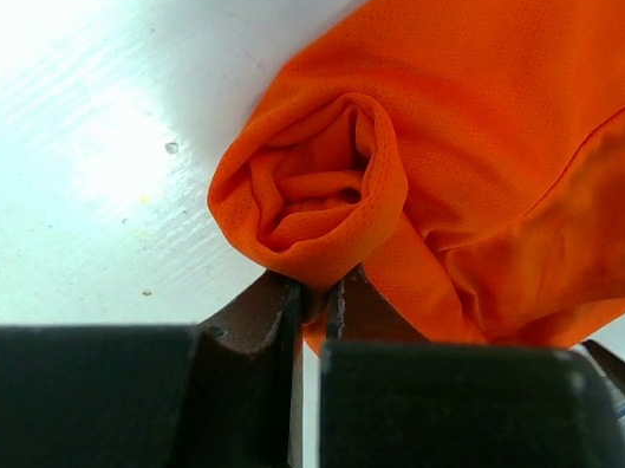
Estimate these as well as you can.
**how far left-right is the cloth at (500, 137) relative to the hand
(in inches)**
My estimate is 2.3 inches right.

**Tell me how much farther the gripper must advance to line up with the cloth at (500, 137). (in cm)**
Close to 3.3 centimeters.

